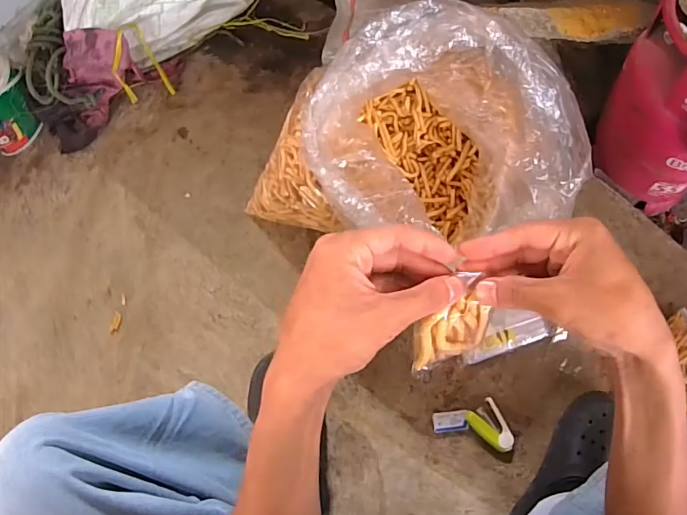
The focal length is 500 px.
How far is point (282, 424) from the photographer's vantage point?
287 mm

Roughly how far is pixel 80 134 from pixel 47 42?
0.231m

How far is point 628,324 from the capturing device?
0.257 meters

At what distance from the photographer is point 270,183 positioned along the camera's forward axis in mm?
779

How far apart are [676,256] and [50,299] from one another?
1.198m

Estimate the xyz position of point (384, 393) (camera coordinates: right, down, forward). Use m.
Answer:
(0.063, 0.213, 0.751)

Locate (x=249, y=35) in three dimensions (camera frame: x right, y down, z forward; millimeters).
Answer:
(-216, -496, 1015)

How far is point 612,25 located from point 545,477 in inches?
27.61

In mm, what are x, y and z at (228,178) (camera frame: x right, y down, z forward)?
(-216, -147, 902)

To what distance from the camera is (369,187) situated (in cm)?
58.7

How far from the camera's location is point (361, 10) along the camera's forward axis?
0.821m

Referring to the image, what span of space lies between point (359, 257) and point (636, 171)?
2.106 ft

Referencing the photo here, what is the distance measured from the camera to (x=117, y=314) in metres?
0.836

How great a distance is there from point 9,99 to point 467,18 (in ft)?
3.192

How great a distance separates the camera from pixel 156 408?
46.1 cm

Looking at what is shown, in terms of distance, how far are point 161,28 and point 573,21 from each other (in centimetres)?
82.7

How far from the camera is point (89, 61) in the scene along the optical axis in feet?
2.884

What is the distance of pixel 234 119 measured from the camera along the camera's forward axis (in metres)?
0.945
